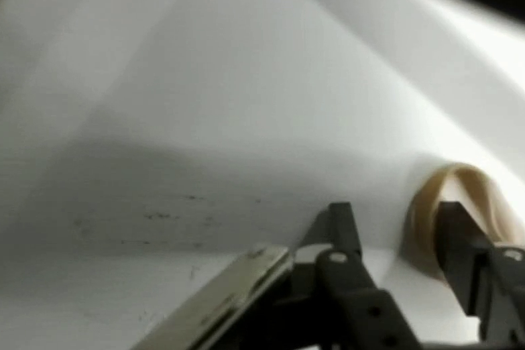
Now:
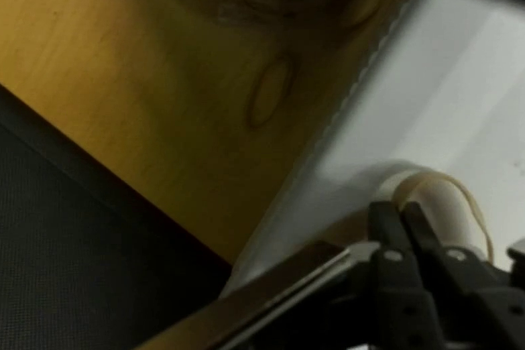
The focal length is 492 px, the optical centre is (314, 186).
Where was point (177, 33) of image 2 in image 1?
out of view
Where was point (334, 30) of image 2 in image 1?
hidden
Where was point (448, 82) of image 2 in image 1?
out of view
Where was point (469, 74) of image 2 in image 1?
[19, 128]
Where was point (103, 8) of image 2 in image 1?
out of view
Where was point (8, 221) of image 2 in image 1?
out of view
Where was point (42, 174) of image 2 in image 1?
out of view
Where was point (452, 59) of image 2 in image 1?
[0, 111]
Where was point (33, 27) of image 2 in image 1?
out of view
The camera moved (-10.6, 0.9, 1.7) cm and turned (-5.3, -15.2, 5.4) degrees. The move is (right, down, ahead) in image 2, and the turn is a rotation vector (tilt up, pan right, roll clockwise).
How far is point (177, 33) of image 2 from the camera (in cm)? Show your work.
Same point in image 1: out of view, so can't triangulate
Depth by eye ≈ 34.1 cm
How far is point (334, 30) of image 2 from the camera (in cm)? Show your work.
Same point in image 1: hidden, so can't triangulate
Depth by eye ≈ 32.1 cm
